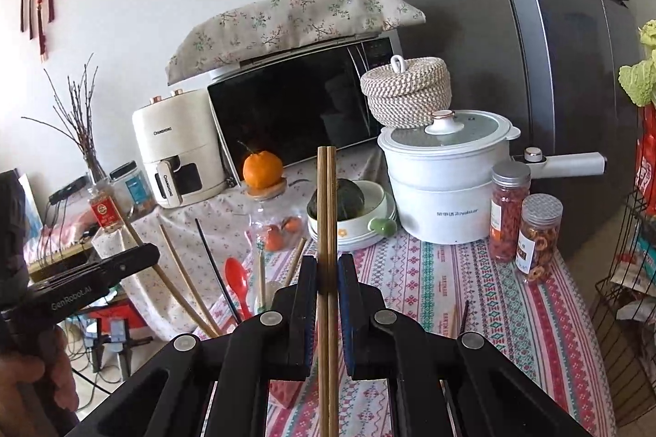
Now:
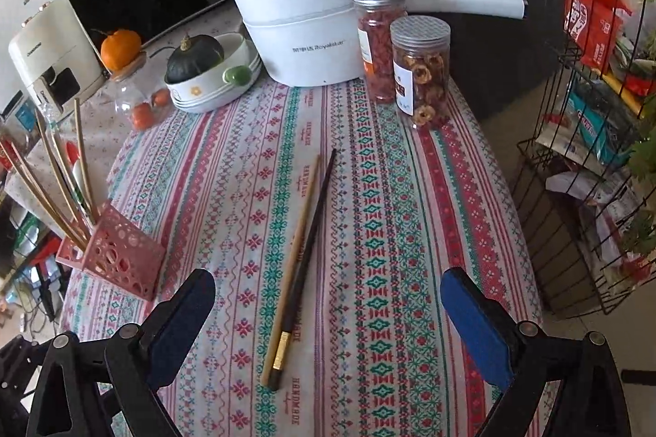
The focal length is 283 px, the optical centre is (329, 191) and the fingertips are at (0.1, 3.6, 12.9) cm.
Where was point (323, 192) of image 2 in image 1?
[461, 335]
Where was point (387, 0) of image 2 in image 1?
[519, 182]
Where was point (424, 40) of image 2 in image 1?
[547, 219]
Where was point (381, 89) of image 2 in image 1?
[503, 251]
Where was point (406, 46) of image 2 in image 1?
[533, 223]
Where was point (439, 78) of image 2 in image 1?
[551, 245]
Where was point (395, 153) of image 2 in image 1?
[513, 304]
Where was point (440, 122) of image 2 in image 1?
[545, 277]
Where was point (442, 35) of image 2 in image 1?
[558, 213]
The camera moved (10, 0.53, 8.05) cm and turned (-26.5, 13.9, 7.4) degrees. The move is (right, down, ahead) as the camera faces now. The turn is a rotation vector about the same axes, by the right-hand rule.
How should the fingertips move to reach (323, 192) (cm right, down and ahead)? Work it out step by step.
In image 1: (461, 335)
Lens distortion: too large to triangulate
Depth ≈ 28.1 cm
Right of the camera = (x - centre x) × depth / focal length = (323 - 329) × 28.1 / 283 = -0.6 cm
Down from the camera = (y - centre y) × depth / focal length = (192 - 191) × 28.1 / 283 = 0.1 cm
From the fingertips = (right, down, depth) - fingertips = (-0.6, 0.1, 28.1) - (0.1, 3.6, 12.9) = (-0.7, -3.5, 15.2) cm
Between the fingers? no
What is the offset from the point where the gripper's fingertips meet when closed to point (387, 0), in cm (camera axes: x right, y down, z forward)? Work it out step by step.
In image 1: (519, 182)
Lens distortion: too large to triangulate
Depth ≈ 23.0 cm
Right of the camera ≈ 5.8 cm
Down from the camera ≈ -19.1 cm
From the fingertips = (right, down, depth) - fingertips = (5.8, -19.1, 23.0) - (0.1, 3.6, 12.9) = (5.7, -22.7, 10.1) cm
Between the fingers? no
